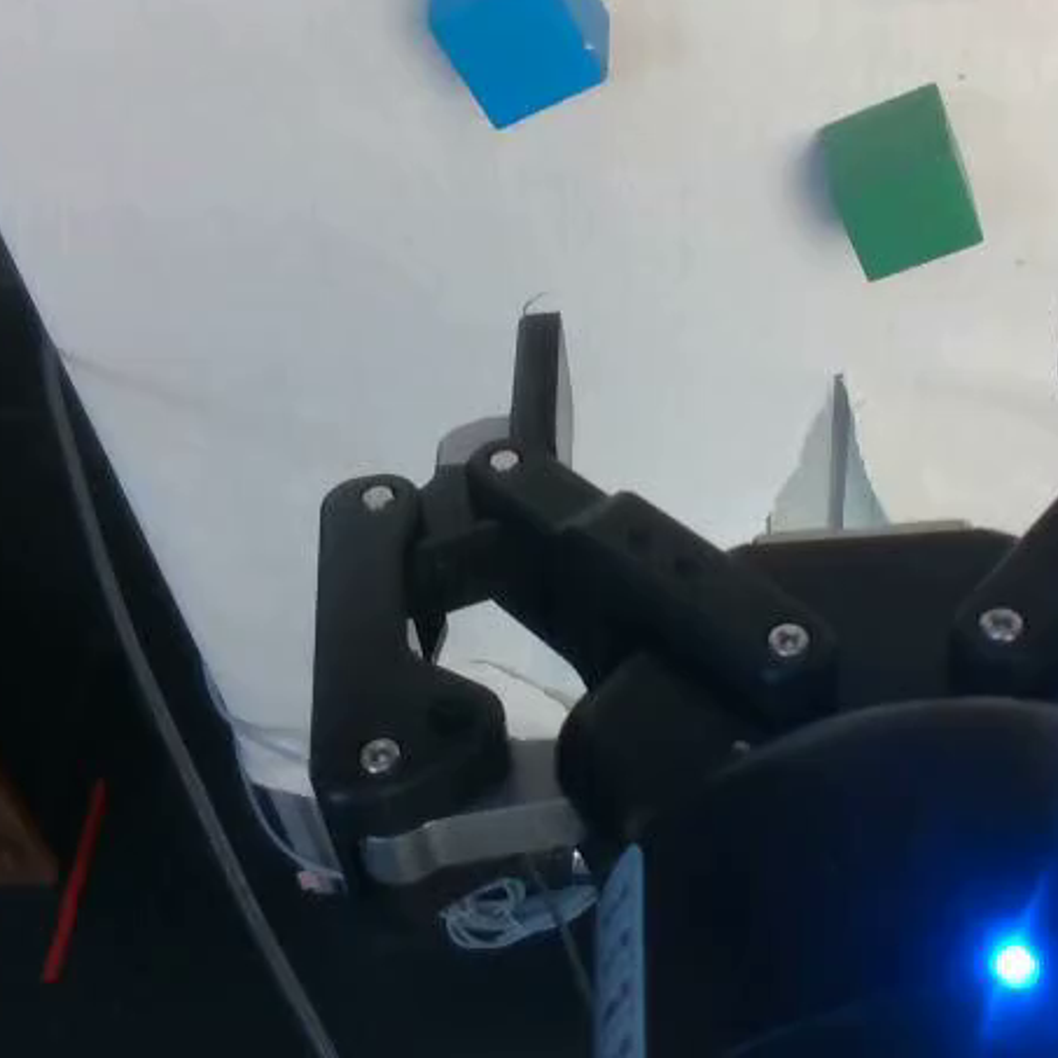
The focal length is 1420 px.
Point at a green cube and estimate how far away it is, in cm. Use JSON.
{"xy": [900, 183], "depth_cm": 56.5}
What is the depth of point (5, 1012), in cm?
106.9
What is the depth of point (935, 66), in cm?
58.0
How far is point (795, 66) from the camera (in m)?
0.580
